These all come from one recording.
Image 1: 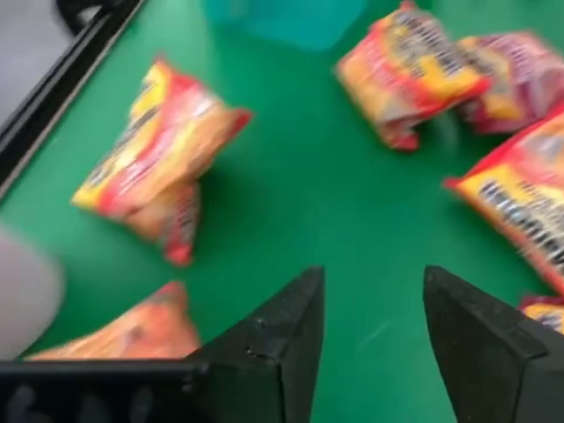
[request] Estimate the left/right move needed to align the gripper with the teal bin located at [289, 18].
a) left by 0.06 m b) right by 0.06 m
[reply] a)
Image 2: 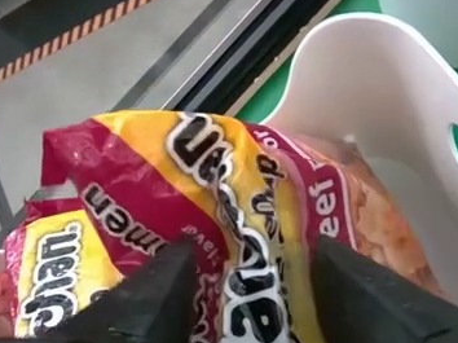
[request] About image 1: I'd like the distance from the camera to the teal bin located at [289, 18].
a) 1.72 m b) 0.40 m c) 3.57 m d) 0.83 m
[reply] b)
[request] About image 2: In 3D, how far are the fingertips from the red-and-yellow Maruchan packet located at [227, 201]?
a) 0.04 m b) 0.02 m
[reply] b)
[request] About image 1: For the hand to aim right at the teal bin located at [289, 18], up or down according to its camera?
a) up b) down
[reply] a)
